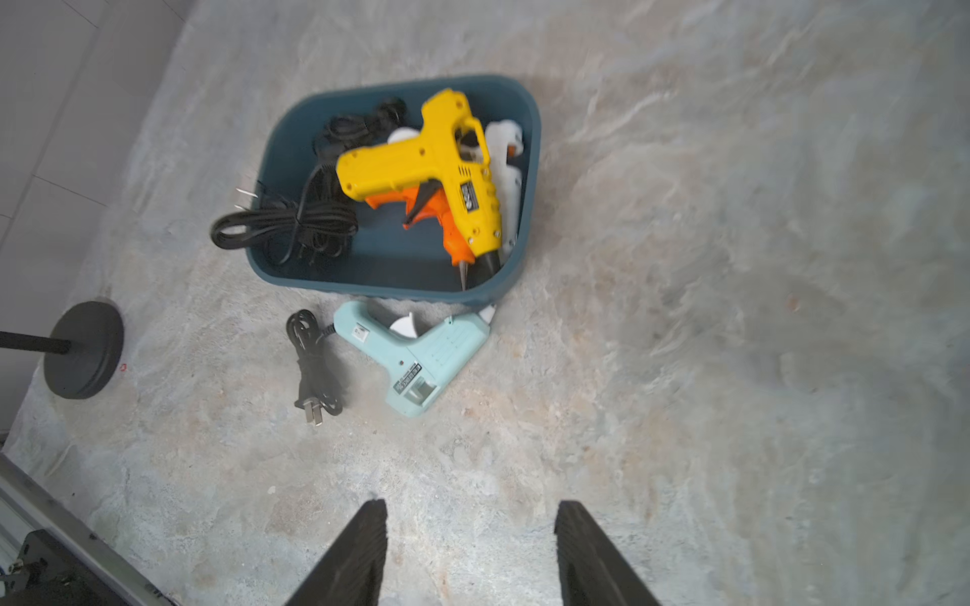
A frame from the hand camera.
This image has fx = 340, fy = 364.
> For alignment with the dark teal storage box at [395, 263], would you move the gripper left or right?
left
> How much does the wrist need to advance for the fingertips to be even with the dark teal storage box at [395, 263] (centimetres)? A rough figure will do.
26 centimetres
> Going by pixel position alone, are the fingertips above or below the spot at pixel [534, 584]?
above
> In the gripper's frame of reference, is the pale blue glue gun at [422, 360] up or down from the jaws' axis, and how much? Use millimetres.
down by 64 millimetres
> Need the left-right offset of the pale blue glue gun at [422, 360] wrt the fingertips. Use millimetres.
left by 41 millimetres
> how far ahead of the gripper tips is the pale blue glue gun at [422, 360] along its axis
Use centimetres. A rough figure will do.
17 centimetres
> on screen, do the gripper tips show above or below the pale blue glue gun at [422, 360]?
below
